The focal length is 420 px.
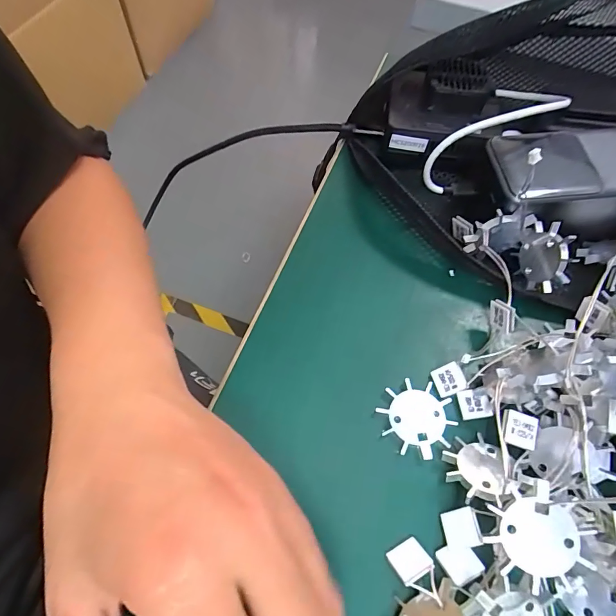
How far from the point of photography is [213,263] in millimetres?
532

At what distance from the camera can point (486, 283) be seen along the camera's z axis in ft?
0.84

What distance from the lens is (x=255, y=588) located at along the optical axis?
0.14 m

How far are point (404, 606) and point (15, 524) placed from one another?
0.23m

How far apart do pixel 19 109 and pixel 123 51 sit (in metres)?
1.39

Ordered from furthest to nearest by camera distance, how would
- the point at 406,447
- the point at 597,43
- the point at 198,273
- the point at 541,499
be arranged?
the point at 198,273 > the point at 597,43 > the point at 406,447 > the point at 541,499

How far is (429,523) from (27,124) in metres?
0.30

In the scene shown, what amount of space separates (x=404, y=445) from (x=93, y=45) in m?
1.61

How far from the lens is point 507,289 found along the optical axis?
0.25 metres

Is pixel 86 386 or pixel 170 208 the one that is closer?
pixel 86 386

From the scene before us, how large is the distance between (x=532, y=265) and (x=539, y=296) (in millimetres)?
19

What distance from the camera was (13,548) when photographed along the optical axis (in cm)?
25.5

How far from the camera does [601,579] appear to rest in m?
0.18

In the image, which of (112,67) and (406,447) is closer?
(406,447)

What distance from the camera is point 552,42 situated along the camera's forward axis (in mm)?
336

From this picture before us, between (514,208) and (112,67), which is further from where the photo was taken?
(112,67)

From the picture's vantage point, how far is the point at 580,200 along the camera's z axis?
0.769ft

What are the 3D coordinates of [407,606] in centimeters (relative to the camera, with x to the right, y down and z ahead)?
(4.2, 12.7, 17.7)

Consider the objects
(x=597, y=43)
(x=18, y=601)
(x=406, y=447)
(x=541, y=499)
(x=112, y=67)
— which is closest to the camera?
(x=541, y=499)

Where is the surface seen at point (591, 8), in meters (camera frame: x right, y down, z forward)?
(0.205, -0.217, 0.301)

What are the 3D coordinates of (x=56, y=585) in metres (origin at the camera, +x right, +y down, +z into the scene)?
(-0.089, 0.099, 0.148)

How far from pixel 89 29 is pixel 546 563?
166.2 cm

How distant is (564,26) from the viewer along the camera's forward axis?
1.045 feet
